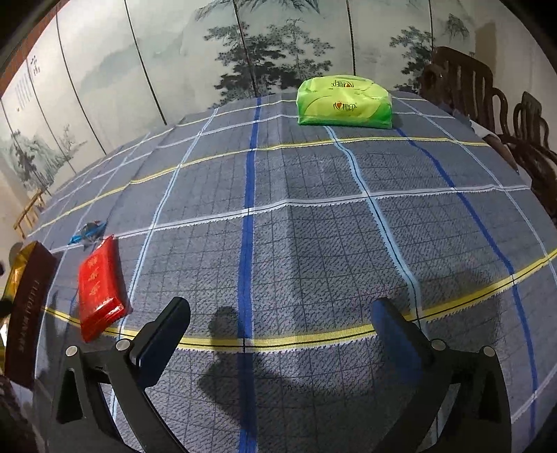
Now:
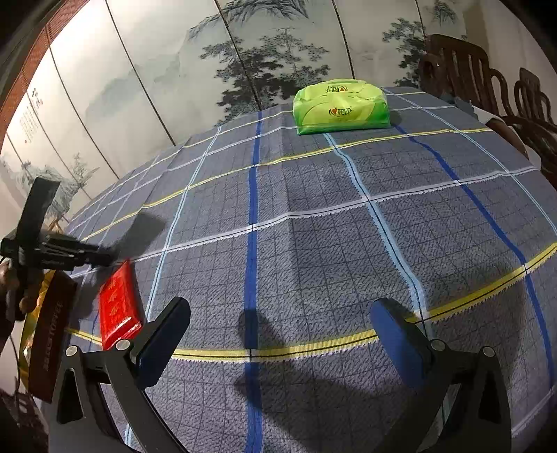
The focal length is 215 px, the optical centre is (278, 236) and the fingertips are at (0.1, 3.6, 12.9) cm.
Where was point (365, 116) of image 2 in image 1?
[367, 115]
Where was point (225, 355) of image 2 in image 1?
[216, 344]
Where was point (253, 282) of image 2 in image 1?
[248, 268]
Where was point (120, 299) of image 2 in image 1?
[101, 278]
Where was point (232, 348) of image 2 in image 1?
[224, 337]
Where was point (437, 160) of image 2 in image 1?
[435, 166]
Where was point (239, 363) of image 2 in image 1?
[231, 353]
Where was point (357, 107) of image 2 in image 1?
[361, 104]
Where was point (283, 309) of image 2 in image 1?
[280, 296]
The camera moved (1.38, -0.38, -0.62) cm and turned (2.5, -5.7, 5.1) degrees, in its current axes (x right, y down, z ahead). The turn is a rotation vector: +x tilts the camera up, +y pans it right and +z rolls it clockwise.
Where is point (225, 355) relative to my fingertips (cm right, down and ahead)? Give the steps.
Match in image 1: (216, 344)
Lens distortion: noticeable, but triangulation still works here
Corrected for the turn = (216, 344) rotated by (-2.5, 5.7, -5.1) degrees = (248, 358)
Disparity in x = 248 - 225 = 23 px
Pixels from centre = 248 - 278 = -30 px
Depth = (focal length × move right - pixels from centre × move ahead) / disparity = (215 × 1.38 - (-30) × (-0.62)) / 23 = (296.7 - 18.6) / 23 = 278.1 / 23 = 12.1 cm
Right of the camera ≈ -3.5 cm
Down from the camera ≈ 7.7 cm
Offset = (right, down, depth) - fingertips = (-3.5, 7.7, 12.1) - (0.1, 3.6, 12.9) = (-3.6, 4.1, -0.8) cm
Between the fingers? no
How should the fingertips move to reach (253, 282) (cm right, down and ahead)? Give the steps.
Match in image 1: (248, 268)
Lens distortion: small
Corrected for the turn = (248, 268) rotated by (-2.5, 5.7, -5.1) degrees = (273, 279)
Disparity in x = 273 - 253 = 20 px
Pixels from centre = 273 - 278 = -5 px
Depth = (focal length × move right - pixels from centre × move ahead) / disparity = (215 × 1.38 - (-5) × (-0.62)) / 20 = (296.7 - 3.1) / 20 = 293.6 / 20 = 14.7 cm
Right of the camera = (x - centre x) × depth / focal length = (253 - 278) × 14.7 / 215 = -1.7 cm
Down from the camera = (y - centre y) × depth / focal length = (282 - 236) × 14.7 / 215 = 3.1 cm
Offset = (right, down, depth) - fingertips = (-1.7, 3.1, 14.7) - (0.1, 3.6, 12.9) = (-1.8, -0.5, 1.8) cm
Between the fingers? no
